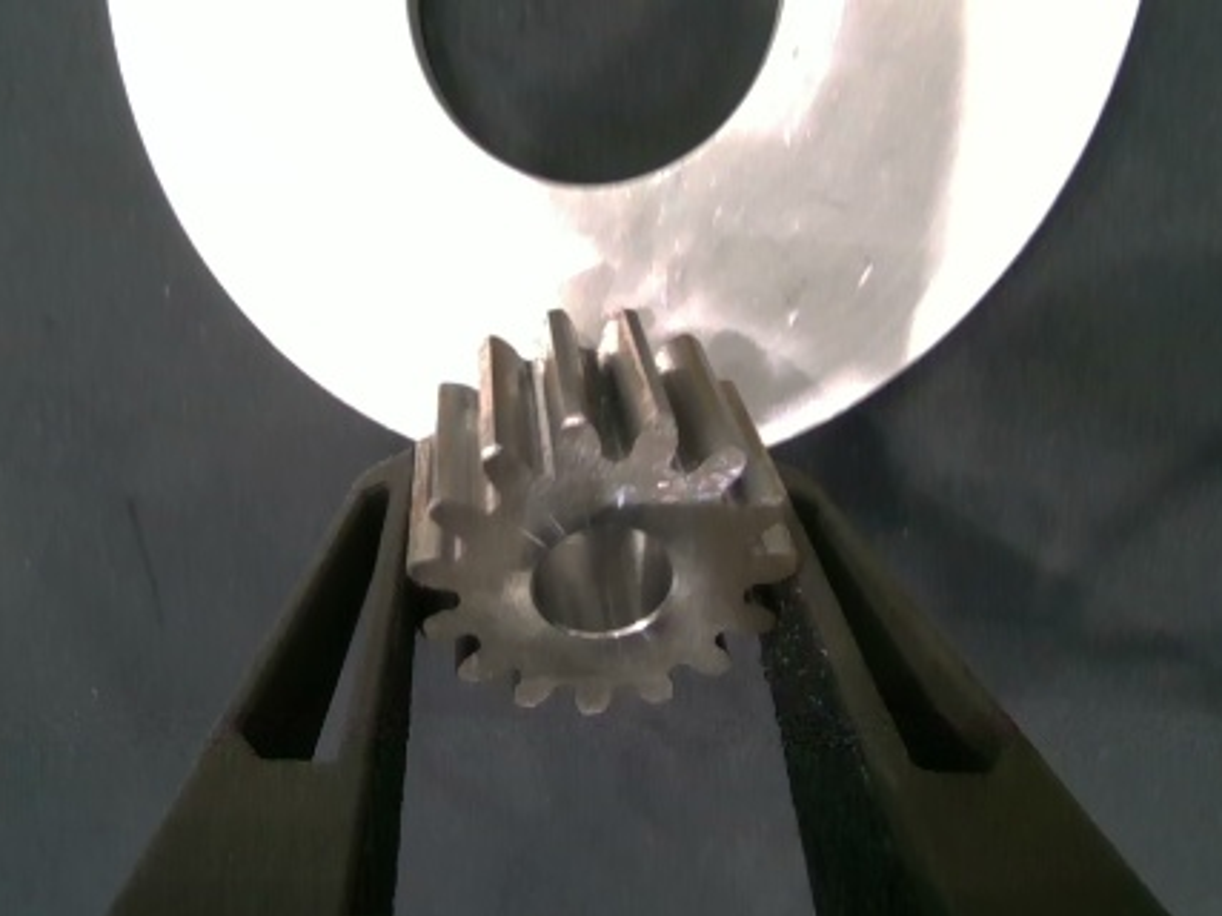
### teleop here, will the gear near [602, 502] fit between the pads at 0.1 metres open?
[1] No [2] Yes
[2] Yes

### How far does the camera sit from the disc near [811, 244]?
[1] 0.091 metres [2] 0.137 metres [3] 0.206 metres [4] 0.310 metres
[2] 0.137 metres

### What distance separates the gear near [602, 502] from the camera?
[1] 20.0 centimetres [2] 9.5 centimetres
[2] 9.5 centimetres

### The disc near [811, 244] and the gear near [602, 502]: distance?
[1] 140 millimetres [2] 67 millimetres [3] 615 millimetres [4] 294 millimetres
[2] 67 millimetres

